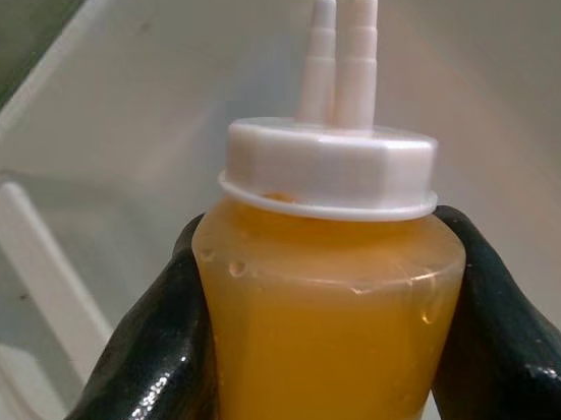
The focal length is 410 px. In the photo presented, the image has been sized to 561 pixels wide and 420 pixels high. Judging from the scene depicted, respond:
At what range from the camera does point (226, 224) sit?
0.210 feet

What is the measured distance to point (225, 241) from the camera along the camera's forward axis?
0.204 ft

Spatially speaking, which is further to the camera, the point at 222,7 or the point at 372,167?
the point at 222,7

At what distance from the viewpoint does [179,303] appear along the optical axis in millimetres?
60

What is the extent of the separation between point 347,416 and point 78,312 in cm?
18.2

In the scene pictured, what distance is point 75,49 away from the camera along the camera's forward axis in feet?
0.552

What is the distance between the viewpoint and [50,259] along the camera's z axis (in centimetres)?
20.2

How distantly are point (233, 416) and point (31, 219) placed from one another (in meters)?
0.173

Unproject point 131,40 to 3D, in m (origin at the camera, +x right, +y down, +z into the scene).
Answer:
(-0.065, -0.075, 0.180)

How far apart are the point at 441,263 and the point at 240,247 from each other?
3.0 cm

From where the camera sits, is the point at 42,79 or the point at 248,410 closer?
the point at 248,410

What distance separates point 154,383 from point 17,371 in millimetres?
205

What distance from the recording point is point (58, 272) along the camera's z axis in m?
0.202

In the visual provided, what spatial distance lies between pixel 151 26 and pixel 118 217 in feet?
0.403

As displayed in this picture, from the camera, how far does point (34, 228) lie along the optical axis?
200 mm

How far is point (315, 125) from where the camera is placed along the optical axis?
0.065 metres

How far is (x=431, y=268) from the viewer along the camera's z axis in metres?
0.060

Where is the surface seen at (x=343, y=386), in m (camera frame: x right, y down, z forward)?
(0.009, 0.027, 0.061)

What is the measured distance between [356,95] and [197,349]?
0.047 metres

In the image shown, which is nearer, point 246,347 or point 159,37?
point 246,347

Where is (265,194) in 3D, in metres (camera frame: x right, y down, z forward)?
(-0.002, -0.002, 0.060)
